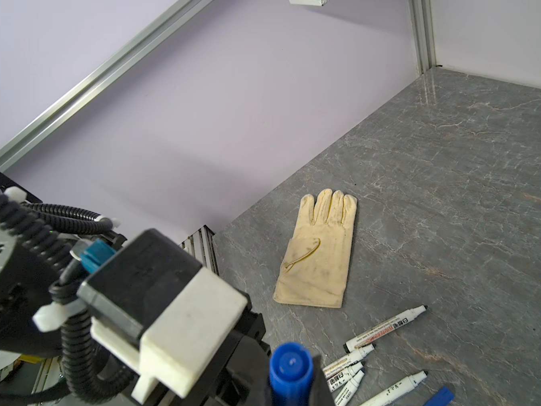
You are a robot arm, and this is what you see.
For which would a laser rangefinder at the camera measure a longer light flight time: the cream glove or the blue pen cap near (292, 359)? the cream glove
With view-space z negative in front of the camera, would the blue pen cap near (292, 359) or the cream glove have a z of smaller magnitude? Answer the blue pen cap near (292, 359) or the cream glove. the blue pen cap
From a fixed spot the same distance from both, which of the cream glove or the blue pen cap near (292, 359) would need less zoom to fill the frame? the cream glove
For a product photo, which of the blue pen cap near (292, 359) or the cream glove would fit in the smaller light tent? the blue pen cap
